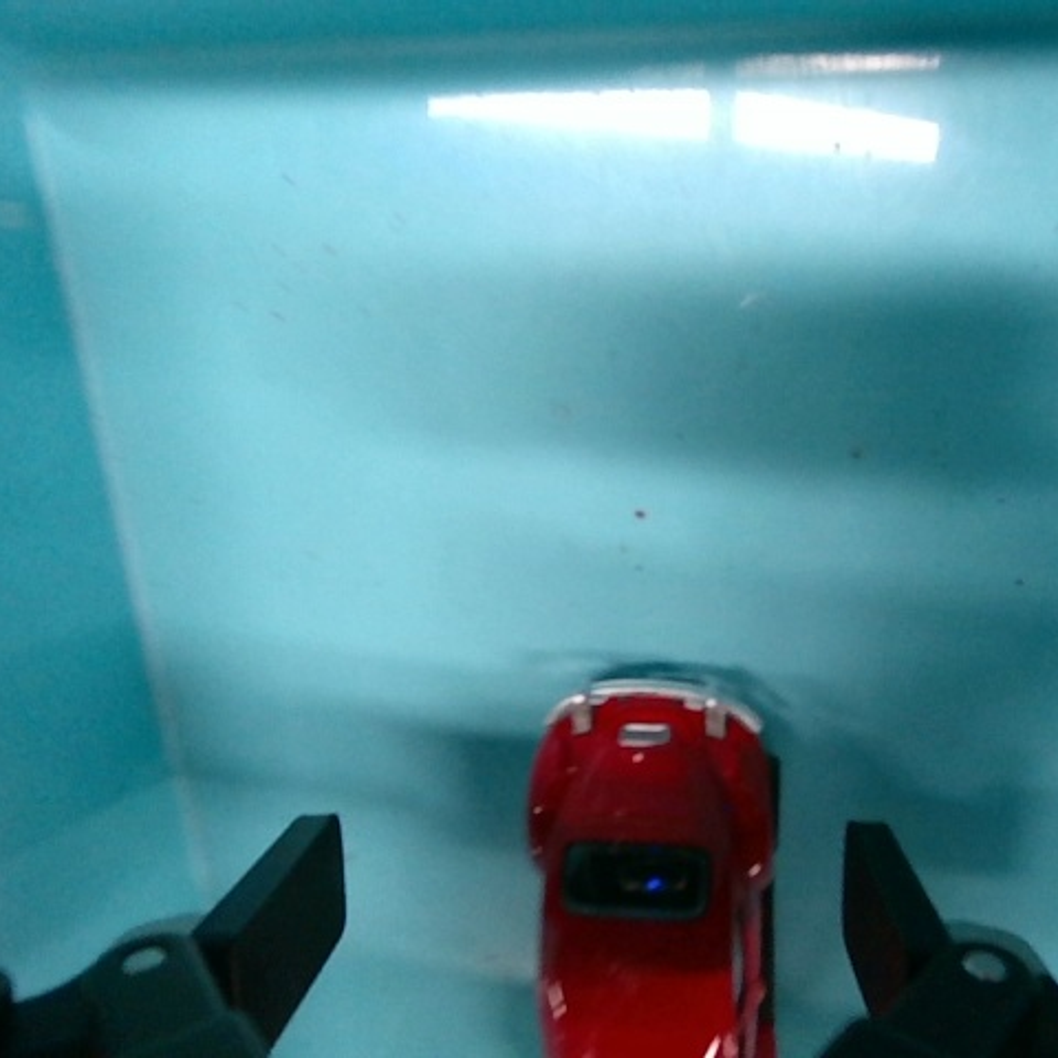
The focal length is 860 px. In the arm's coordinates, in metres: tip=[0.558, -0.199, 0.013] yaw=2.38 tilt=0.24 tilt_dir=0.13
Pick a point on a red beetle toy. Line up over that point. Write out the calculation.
Red beetle toy: at (649, 882)
Where the gripper would land: (601, 842)
Offset right in the image ≈ 0.013 m
Offset up in the image ≈ 0.011 m (measured parallel to the ground, though from here the point appears below the landing spot)
Image right, in the arm's axes = (cos(yaw), sin(yaw)) = (cos(2.38), sin(2.38)) = (-0.724, 0.690)
Image up, in the arm's axes = (-sin(yaw), cos(yaw)) = (-0.690, -0.724)
Move = offset right × image right + offset up × image up = 0.013 × (-0.724, 0.690) + 0.011 × (-0.690, -0.724) = (-0.017, 0.001) m
Target = tip + move = (0.558, -0.199) + (-0.017, 0.001) = (0.541, -0.198) m
Distance to move = √((-0.017)² + 0.001²) = 0.017 m
Lined up already (within 0.02 m)? 0.017 < 0.02, so yes
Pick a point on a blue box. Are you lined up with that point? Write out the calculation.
Blue box: at (719, 441)
Where the gripper would land: (601, 842)
Offset right in the image ≈ 0.021 m
Offset up in the image ≈ 0.077 m
Image right, in the arm's axes = (cos(yaw), sin(yaw)) = (cos(2.38), sin(2.38)) = (-0.724, 0.690)
Image up, in the arm's axes = (-sin(yaw), cos(yaw)) = (-0.690, -0.724)
Move = offset right × image right + offset up × image up = 0.021 × (-0.724, 0.690) + 0.077 × (-0.690, -0.724) = (-0.068, -0.041) m
Target = tip + move = (0.558, -0.199) + (-0.068, -0.041) = (0.490, -0.240) m
Distance to move = √((-0.068)² + (-0.041)²) = 0.079 m
Lined up (within 0.02 m)? 0.079 ≥ 0.02, so no
